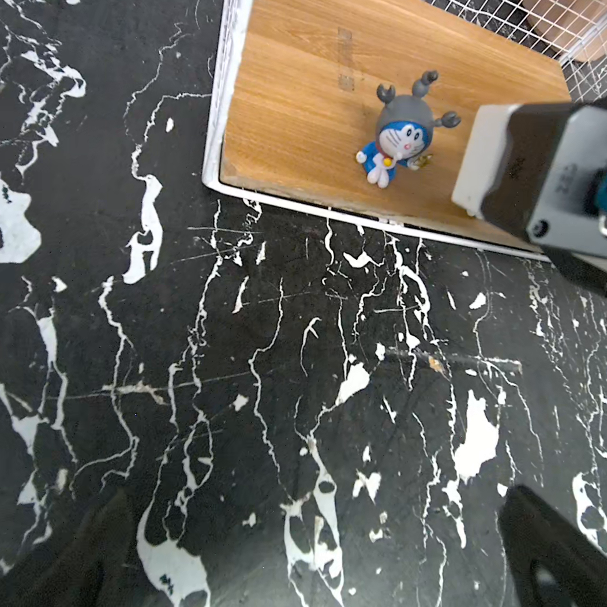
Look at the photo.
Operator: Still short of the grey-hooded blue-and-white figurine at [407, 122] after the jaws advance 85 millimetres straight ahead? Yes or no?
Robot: yes
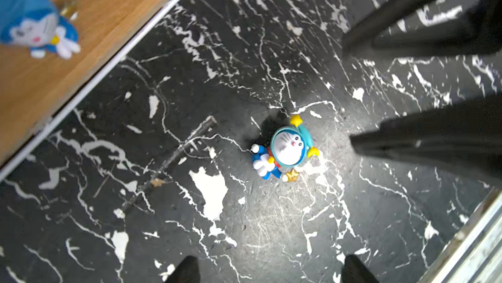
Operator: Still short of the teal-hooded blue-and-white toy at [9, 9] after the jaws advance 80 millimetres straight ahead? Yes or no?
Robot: no
